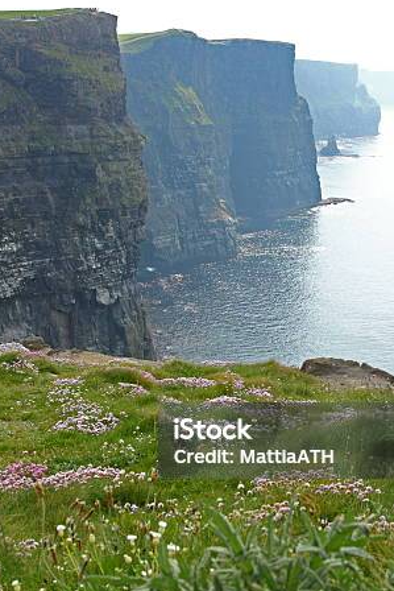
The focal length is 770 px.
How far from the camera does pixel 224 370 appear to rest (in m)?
29.8

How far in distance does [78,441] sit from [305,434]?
5242 millimetres

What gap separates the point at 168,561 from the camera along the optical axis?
4505mm

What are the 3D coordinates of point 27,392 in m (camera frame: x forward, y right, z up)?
(23.60, -5.20, -2.98)

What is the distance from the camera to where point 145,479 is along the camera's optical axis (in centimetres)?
1172

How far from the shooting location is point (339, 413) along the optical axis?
17.2m

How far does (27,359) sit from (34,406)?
7.42 m

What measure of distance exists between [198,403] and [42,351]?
81.5 feet

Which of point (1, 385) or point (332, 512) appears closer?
point (332, 512)

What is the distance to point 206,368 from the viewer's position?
30433 mm

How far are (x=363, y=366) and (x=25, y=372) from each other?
1571 cm

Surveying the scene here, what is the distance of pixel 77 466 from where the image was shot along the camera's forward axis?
1466 centimetres

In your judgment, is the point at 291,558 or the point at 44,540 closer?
the point at 291,558

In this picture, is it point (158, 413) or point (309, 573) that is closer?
point (309, 573)

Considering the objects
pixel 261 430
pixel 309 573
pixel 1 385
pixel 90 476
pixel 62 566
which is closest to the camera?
pixel 309 573

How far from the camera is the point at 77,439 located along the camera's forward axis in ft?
55.7

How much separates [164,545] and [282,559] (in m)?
0.90

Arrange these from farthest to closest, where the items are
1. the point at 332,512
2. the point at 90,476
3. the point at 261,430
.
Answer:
the point at 261,430 > the point at 90,476 > the point at 332,512

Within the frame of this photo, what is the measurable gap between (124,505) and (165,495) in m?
1.59

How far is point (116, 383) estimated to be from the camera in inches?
959

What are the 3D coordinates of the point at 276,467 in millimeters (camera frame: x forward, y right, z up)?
(12552, 1303, -2841)

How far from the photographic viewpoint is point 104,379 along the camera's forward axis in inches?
973

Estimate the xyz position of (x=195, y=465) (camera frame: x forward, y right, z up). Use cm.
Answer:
(1309, -2, -291)
